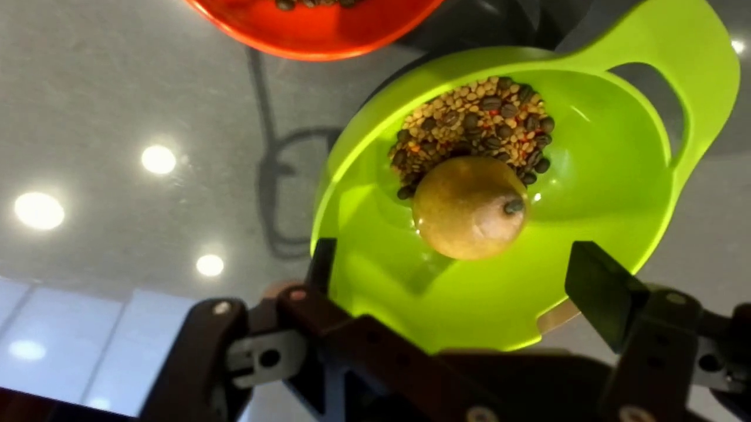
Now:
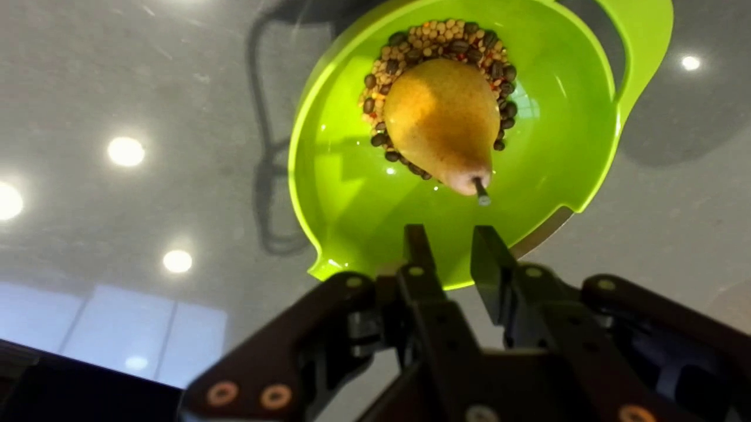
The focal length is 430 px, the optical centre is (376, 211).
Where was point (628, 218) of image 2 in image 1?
[674, 260]
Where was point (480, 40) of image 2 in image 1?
[514, 94]
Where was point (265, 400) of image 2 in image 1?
on the gripper
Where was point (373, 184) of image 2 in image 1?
[400, 240]
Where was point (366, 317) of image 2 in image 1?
on the gripper
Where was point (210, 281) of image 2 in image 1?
hidden
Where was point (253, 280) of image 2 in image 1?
hidden
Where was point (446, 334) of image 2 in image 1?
on the gripper
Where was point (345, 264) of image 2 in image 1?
hidden
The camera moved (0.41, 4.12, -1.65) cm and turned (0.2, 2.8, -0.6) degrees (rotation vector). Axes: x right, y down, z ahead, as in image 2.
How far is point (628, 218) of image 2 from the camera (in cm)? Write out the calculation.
In image 1: (674, 260)
Lens distortion: small
Without the rotation = (674, 260) rotated by (-0.2, -2.8, 0.6) degrees = (643, 263)
Shift in y = 263 − 218 = 45 px
Pixels from centre = 263 − 211 = 52 px
Depth = (focal length × move down − pixels from centre × move ahead) ÷ shift = (430 × 4.12 − 52 × (-1.65)) ÷ 45 = (1771.6 − (-85.8)) ÷ 45 = 1857.4 ÷ 45 = 41.3 cm
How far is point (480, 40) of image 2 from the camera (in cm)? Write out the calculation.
In image 1: (514, 94)
Lens distortion: small
Without the rotation = (514, 94) rotated by (-0.2, -2.8, 0.6) degrees = (492, 99)
Shift in y = 99 − 40 = 59 px
Pixels from centre = 99 − 211 = -112 px
Depth = (focal length × move down − pixels from centre × move ahead) ÷ shift = (430 × 4.12 − (-112) × (-1.65)) ÷ 59 = (1771.6 − 184.8) ÷ 59 = 1586.8 ÷ 59 = 26.9 cm
